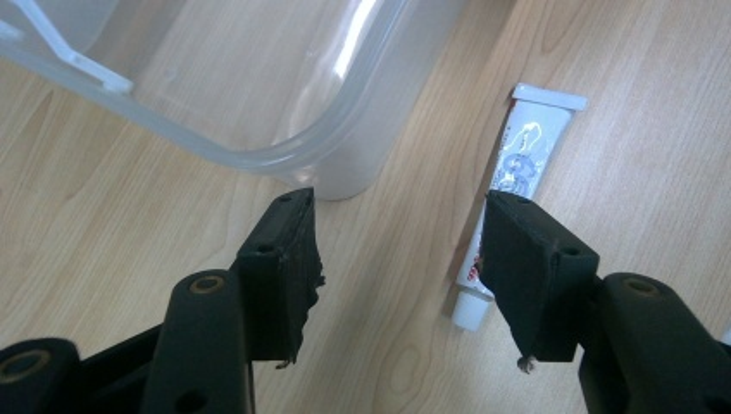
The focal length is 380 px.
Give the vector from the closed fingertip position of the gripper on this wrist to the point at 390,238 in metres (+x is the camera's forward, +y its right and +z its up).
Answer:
(0.088, 0.004, -0.009)

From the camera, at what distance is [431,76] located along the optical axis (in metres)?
0.209

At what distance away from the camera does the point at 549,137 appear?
184 mm

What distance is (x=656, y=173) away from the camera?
0.605 ft

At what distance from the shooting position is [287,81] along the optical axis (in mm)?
222

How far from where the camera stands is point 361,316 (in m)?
0.198

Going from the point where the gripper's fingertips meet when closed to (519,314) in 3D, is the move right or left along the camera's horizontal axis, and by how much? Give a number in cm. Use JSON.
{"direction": "right", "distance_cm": 2.6}

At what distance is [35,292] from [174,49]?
0.175 m

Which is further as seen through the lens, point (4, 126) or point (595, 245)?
point (4, 126)

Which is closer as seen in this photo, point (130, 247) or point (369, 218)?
point (369, 218)

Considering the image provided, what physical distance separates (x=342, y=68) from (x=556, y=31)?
0.119 m

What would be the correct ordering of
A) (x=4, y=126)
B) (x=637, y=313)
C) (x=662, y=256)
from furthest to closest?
1. (x=4, y=126)
2. (x=662, y=256)
3. (x=637, y=313)

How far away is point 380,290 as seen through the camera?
0.650 feet

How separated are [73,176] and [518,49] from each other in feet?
0.920

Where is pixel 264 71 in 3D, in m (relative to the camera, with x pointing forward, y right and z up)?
(0.225, -0.061, 0.082)

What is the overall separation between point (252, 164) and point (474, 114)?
5.41 inches

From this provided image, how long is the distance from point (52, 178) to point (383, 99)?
21.9 centimetres

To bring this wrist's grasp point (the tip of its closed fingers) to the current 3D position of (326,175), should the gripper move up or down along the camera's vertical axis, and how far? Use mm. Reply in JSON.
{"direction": "up", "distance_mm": 26}

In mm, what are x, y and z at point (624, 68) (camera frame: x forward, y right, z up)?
(193, 135, 72)

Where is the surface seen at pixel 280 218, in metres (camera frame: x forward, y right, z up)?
(0.090, -0.021, -0.003)

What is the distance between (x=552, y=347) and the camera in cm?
7.8

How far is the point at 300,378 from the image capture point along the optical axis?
0.651ft

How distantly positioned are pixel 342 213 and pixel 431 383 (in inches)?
3.91

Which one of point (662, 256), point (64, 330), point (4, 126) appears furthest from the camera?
point (4, 126)

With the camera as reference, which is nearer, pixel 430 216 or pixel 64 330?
pixel 430 216

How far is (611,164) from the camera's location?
18.8cm

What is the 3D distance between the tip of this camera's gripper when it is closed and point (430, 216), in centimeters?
8.9
